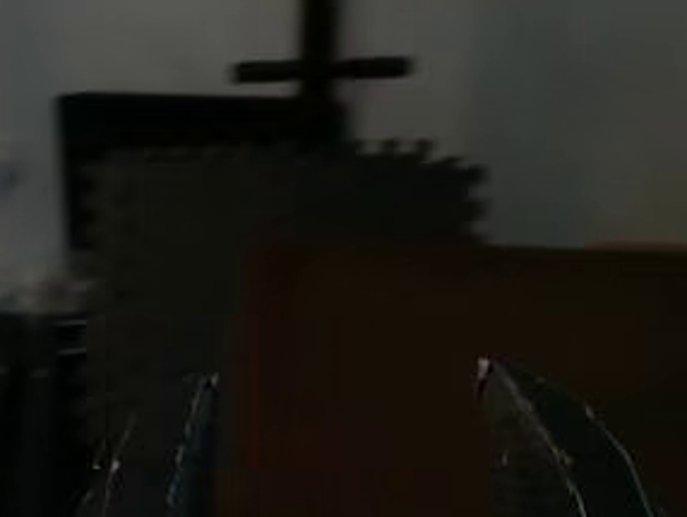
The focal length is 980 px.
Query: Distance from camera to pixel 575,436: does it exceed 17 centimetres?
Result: no
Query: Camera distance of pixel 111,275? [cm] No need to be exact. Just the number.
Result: 125
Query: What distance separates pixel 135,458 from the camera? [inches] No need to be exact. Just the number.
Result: 3
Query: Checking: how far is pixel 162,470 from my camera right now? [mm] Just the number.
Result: 86
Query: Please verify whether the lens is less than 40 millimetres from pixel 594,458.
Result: no
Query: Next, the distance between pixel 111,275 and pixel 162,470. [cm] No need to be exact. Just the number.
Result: 120
